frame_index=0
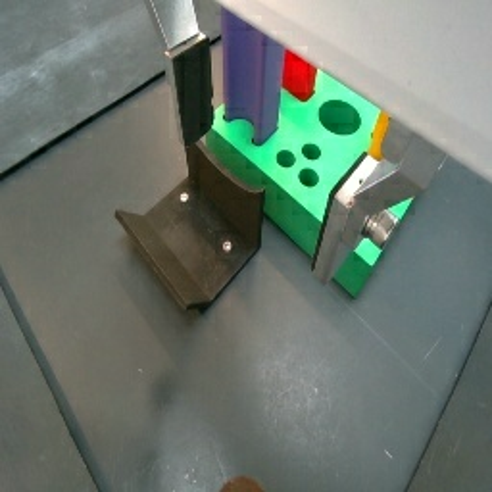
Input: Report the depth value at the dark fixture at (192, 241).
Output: 34.0 cm
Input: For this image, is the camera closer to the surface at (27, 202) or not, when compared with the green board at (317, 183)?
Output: no
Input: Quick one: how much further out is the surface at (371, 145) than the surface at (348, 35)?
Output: 26.2 cm
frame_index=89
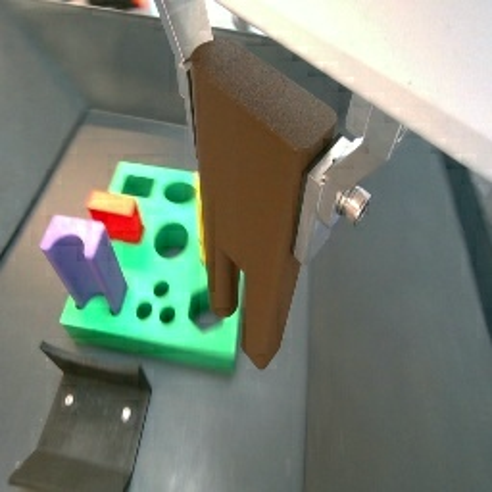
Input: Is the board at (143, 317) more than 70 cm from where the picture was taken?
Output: no
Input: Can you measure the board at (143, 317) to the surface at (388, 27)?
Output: 40.3 cm
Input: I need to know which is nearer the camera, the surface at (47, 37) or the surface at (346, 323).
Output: the surface at (346, 323)
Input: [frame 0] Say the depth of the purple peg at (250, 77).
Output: 32.5 cm
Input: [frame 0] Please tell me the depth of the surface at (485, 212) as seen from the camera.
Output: 37.0 cm
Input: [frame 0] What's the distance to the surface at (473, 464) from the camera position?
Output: 22.5 cm
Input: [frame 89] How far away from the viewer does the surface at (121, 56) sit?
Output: 58.1 cm
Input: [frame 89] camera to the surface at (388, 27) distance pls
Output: 6.4 cm
